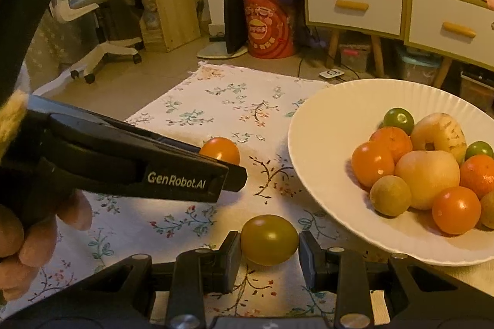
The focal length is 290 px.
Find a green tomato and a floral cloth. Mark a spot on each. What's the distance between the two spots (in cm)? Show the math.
Green tomato: pixel (270, 240), depth ≈ 13.3 cm
Floral cloth: pixel (248, 106), depth ≈ 31.8 cm
Gap across the image ≈ 10.8 cm
Depth gap = 31.8 − 13.3 = 18.5 cm
Straight-line distance = √(gap across the image² + depth gap²) = √(10.8² + 18.5²) = 21.4 cm
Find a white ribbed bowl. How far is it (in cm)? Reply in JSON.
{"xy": [339, 118], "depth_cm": 24.8}
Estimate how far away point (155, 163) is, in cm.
9.8
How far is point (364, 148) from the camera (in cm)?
19.6
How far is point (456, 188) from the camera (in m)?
0.151
